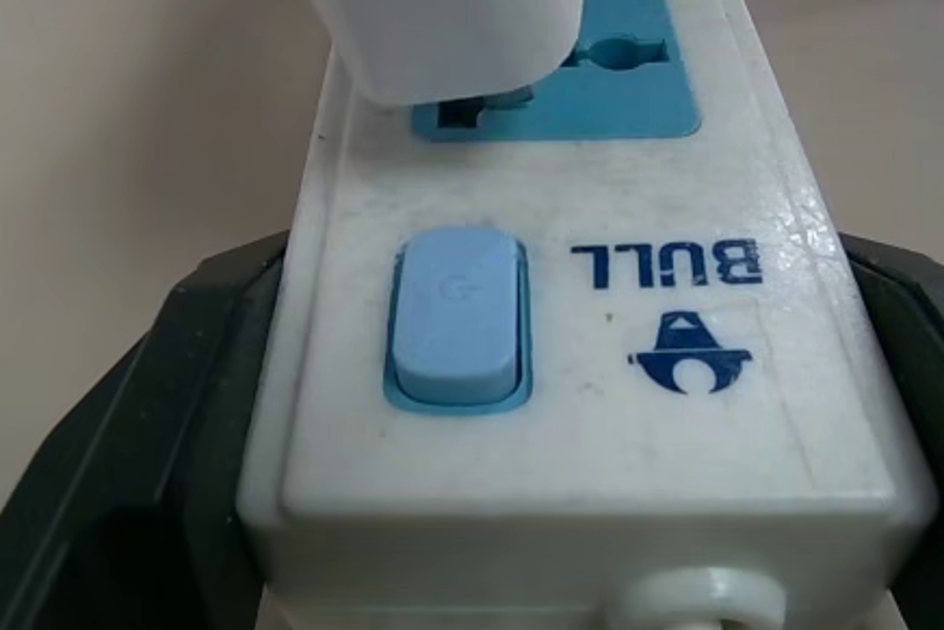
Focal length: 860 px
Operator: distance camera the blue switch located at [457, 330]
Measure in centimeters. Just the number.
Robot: 7.3
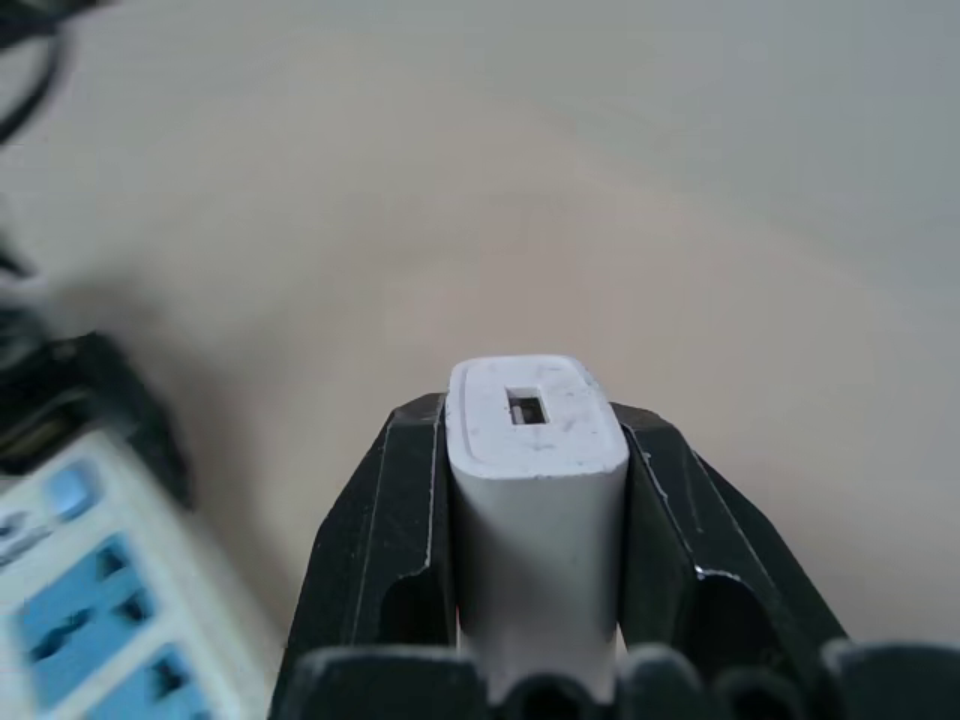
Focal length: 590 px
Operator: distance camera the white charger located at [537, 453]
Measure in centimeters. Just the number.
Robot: 7.2
